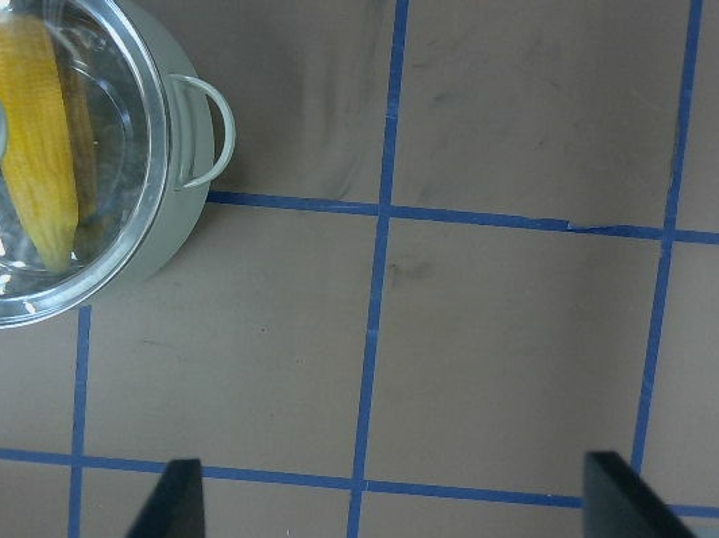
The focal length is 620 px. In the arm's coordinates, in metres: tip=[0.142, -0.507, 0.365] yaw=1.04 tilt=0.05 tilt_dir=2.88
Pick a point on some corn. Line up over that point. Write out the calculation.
Corn: at (12, 49)
Where the gripper would land: (364, 288)
Offset right in the image ≈ -0.232 m
Offset up in the image ≈ 0.177 m
Image right, in the arm's axes = (cos(yaw), sin(yaw)) = (cos(1.04), sin(1.04)) = (0.506, 0.862)
Image up, in the arm's axes = (-sin(yaw), cos(yaw)) = (-0.862, 0.506)
Move = offset right × image right + offset up × image up = -0.232 × (0.506, 0.862) + 0.177 × (-0.862, 0.506) = (-0.270, -0.110) m
New position = tip + move = (0.142, -0.507) + (-0.270, -0.110) = (-0.128, -0.617) m
Distance to move = √((-0.270)² + (-0.110)²) = 0.292 m
Lined up before moving (within 0.02 m)? 0.292 ≥ 0.02, so no
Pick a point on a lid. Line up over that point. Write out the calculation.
Lid: at (37, 112)
Where the gripper would land: (364, 288)
Offset right in the image ≈ -0.217 m
Offset up in the image ≈ 0.134 m
Image right, in the arm's axes = (cos(yaw), sin(yaw)) = (cos(1.04), sin(1.04)) = (0.506, 0.862)
Image up, in the arm's axes = (-sin(yaw), cos(yaw)) = (-0.862, 0.506)
Move = offset right × image right + offset up × image up = -0.217 × (0.506, 0.862) + 0.134 × (-0.862, 0.506) = (-0.225, -0.119) m
New position = tip + move = (0.142, -0.507) + (-0.225, -0.119) = (-0.083, -0.626) m
Distance to move = √((-0.225)² + (-0.119)²) = 0.255 m
Lined up before moving (within 0.02 m)? 0.255 ≥ 0.02, so no
